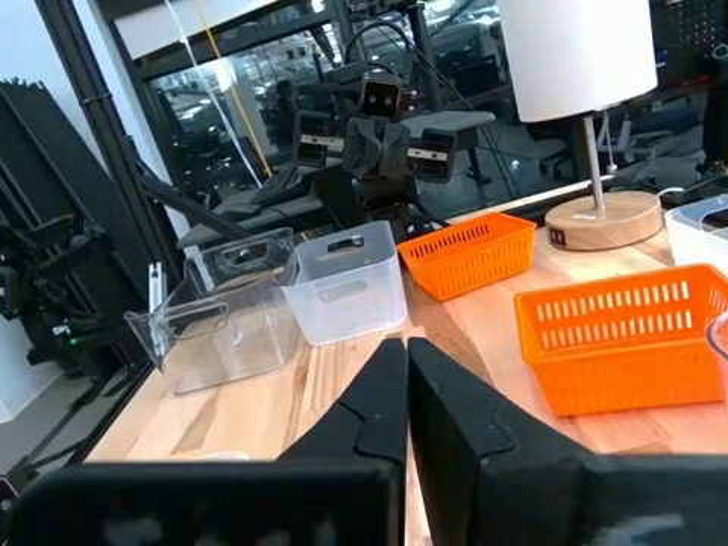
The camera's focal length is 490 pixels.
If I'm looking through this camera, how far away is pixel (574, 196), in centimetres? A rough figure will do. Close to 80 cm.
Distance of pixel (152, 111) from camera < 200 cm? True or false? False.
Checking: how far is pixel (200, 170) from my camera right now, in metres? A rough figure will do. Pixel (200, 170) sits about 3.87 m away.
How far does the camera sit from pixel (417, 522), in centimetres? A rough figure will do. 31 cm, roughly.
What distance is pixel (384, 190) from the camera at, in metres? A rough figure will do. Pixel (384, 190) sits about 0.73 m away.
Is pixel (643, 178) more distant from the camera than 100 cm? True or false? False.
